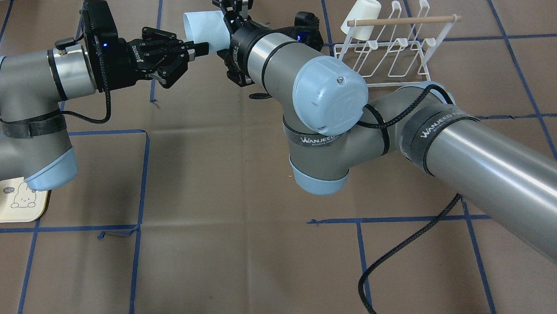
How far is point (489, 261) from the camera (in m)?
0.727
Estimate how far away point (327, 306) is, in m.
0.711
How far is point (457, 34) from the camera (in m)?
0.963
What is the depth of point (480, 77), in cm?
90.6
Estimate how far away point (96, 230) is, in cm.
79.9
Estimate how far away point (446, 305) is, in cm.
70.0
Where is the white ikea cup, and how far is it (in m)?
(365, 8), 0.819 m
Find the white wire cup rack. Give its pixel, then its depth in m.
(400, 52), 0.950 m
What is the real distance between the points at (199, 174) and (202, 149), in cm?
6.4
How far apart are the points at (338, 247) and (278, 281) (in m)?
0.148
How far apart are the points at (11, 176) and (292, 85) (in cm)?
42.5
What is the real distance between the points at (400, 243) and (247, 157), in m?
0.385
